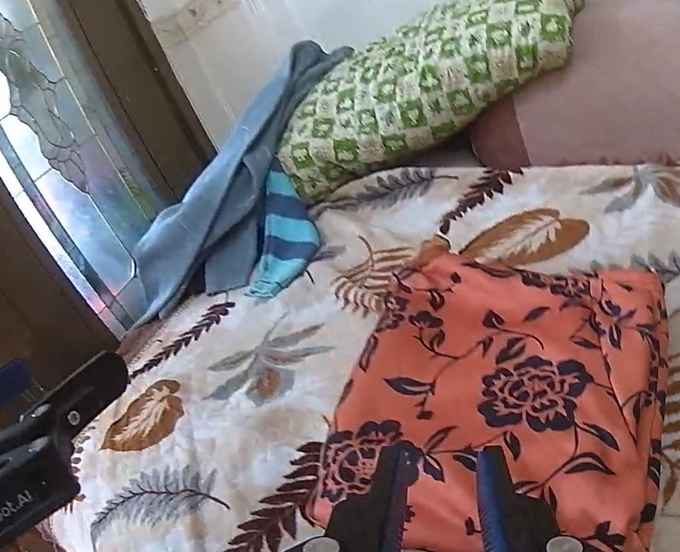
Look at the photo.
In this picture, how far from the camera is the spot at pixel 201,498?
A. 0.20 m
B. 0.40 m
B. 0.40 m
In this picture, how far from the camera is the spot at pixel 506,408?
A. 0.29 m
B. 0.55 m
A. 0.29 m
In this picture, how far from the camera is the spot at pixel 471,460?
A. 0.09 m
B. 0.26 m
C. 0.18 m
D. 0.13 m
B. 0.26 m
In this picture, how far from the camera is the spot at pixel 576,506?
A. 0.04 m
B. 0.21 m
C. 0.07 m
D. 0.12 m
B. 0.21 m
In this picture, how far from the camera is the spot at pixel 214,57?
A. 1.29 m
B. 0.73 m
A. 1.29 m
